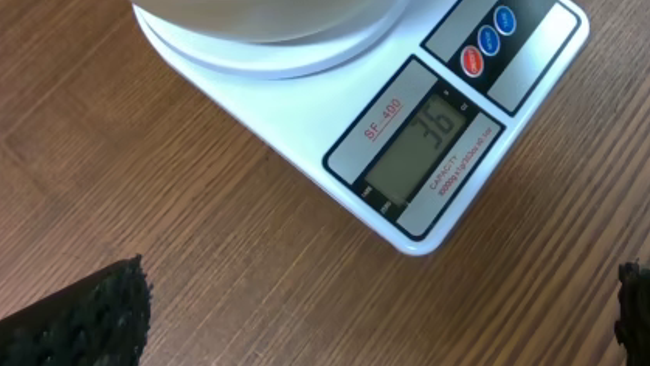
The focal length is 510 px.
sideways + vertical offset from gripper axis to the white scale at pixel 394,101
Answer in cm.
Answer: 0.1cm right / 2.4cm down
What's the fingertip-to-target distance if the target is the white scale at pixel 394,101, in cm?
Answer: 14.1cm
